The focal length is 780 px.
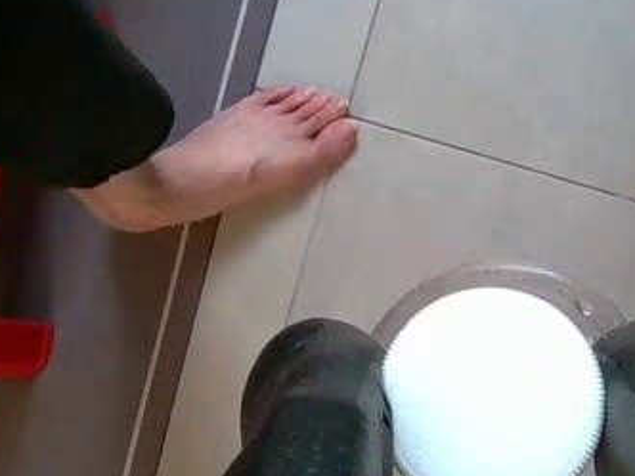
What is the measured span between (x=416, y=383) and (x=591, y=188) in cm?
56.6

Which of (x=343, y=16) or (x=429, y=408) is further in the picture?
(x=343, y=16)

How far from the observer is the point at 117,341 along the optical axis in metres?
0.75

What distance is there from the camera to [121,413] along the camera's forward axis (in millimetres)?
743

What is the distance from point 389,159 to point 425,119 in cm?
4.5

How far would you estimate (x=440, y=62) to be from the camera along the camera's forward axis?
2.173ft

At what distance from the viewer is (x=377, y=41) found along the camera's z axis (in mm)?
682

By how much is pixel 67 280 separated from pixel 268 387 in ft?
2.33

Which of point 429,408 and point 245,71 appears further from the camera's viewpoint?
point 245,71

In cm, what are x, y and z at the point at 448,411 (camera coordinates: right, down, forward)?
(1.5, 2.1, 9.0)

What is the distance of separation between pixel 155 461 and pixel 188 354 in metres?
0.11

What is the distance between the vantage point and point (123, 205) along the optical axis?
61.5 cm

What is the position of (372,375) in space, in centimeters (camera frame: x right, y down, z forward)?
(0.6, 1.5, 8.7)

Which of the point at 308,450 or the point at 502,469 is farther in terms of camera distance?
the point at 502,469

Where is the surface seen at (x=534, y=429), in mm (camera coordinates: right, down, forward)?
(25, 22, 88)

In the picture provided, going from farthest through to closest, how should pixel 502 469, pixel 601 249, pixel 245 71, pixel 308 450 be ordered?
pixel 245 71, pixel 601 249, pixel 502 469, pixel 308 450

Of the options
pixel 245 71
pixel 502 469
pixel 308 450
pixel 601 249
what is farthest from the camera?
pixel 245 71

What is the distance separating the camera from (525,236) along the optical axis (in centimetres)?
62.8

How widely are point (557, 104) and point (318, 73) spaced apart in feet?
0.68

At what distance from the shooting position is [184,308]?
725 mm

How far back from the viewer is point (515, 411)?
0.09 metres

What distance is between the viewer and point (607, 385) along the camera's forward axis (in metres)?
0.08

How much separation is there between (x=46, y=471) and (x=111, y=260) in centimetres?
21.4
